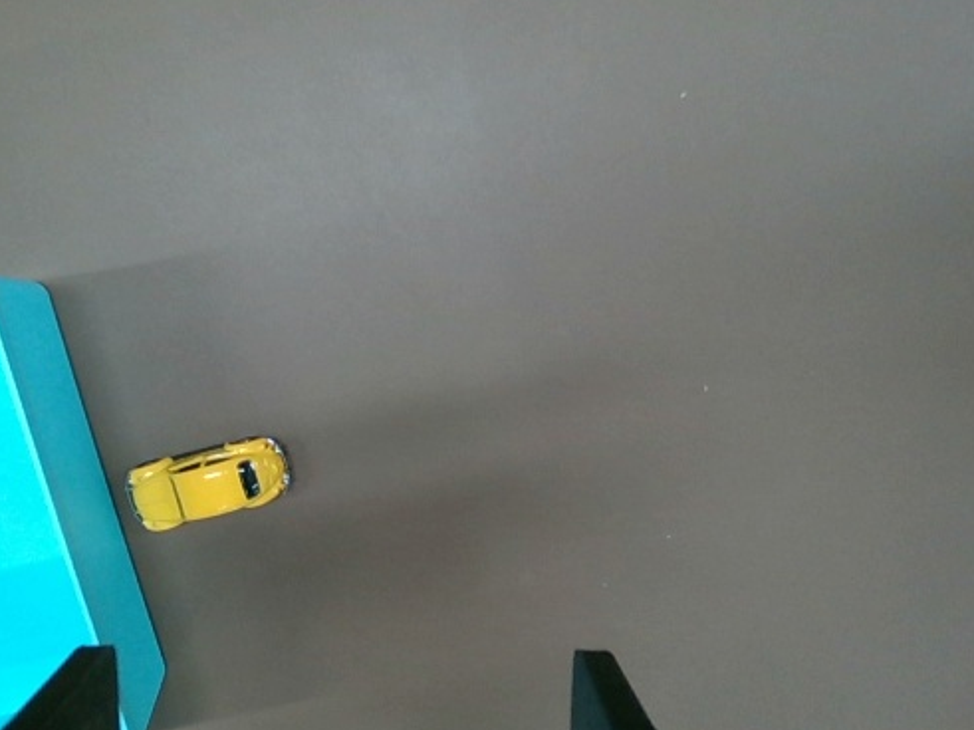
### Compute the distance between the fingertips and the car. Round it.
37 centimetres.

